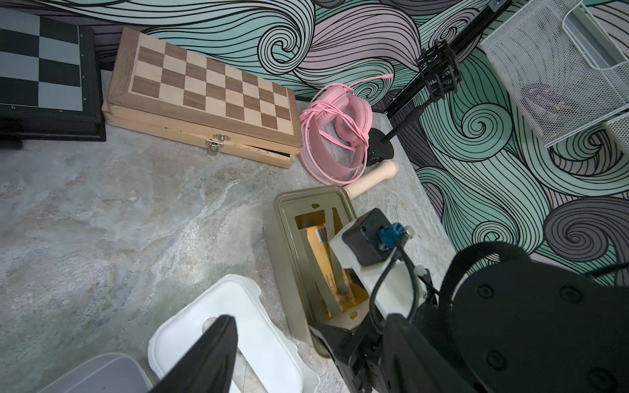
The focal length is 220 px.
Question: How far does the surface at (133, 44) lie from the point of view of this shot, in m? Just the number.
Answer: 0.325

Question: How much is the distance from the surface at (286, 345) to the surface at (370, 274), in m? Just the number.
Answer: 0.196

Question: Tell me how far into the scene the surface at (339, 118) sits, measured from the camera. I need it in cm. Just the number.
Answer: 54.7

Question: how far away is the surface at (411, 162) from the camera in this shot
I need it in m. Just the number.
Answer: 0.773

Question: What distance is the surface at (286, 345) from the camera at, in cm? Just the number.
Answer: 31.3

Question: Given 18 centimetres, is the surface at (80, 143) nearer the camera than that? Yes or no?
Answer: no

